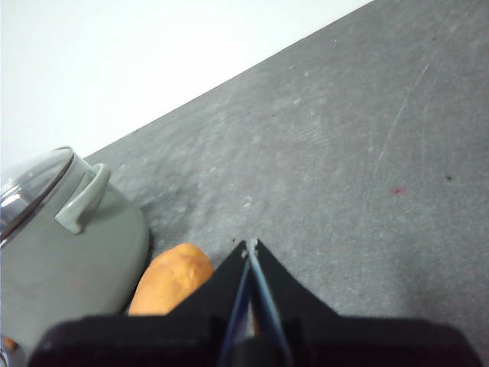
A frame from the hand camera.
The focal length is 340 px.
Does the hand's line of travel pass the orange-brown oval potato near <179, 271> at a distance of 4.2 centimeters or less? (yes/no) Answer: No.
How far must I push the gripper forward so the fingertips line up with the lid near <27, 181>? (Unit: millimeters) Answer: 277 millimeters.
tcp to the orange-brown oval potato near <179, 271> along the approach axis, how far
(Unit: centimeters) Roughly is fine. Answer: 9 centimeters.
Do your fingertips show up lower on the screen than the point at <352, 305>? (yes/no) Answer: No.
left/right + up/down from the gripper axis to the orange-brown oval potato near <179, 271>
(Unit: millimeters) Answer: Left by 51 millimeters; down by 78 millimeters.
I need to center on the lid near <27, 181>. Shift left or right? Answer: Left.
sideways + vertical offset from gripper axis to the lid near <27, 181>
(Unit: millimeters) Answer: Left by 269 millimeters; down by 78 millimeters.
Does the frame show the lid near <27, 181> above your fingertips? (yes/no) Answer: Yes.
